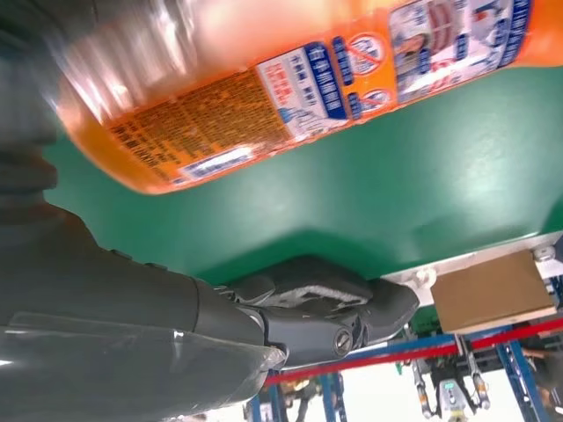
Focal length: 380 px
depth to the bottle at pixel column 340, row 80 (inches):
6
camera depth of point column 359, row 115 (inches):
6
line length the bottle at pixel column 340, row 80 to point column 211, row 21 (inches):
2
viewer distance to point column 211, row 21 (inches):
5
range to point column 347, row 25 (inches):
5
